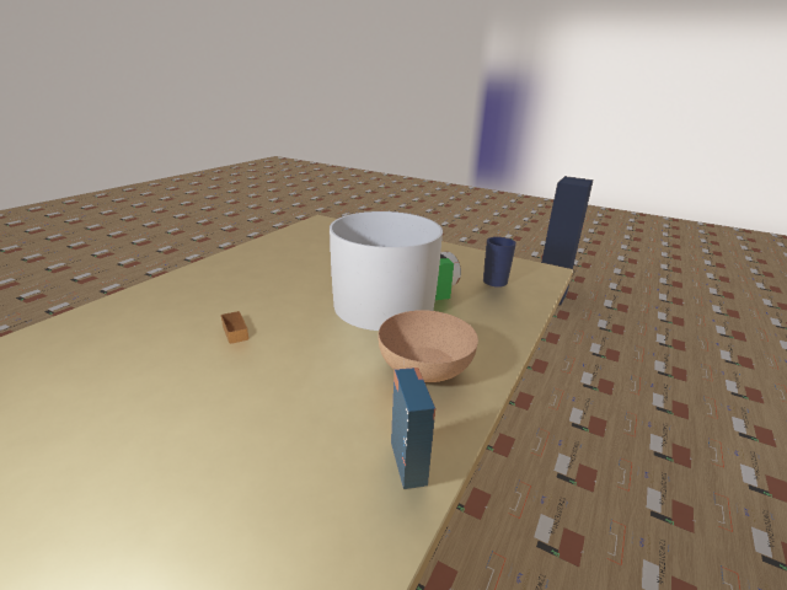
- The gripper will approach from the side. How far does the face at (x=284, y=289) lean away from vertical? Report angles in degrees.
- 90 degrees
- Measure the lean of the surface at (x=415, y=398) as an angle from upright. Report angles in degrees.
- 90 degrees
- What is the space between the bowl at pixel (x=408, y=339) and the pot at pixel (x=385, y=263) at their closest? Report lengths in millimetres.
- 40 mm
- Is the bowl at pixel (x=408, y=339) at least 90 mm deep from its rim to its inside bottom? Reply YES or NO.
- NO
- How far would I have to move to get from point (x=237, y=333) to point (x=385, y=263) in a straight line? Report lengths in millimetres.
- 306 mm
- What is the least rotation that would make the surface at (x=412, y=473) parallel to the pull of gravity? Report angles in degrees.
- 0 degrees
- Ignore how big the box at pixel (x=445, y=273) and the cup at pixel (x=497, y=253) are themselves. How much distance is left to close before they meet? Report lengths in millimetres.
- 119 mm
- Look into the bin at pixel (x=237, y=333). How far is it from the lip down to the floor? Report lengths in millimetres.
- 23 mm
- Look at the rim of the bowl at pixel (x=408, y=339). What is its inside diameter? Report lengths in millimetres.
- 169 mm
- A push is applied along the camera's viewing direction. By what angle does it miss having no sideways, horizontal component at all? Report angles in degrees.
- 63 degrees
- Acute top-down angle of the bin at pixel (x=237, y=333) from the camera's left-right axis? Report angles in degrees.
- 62 degrees
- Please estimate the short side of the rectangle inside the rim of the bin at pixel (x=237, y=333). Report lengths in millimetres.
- 34 mm
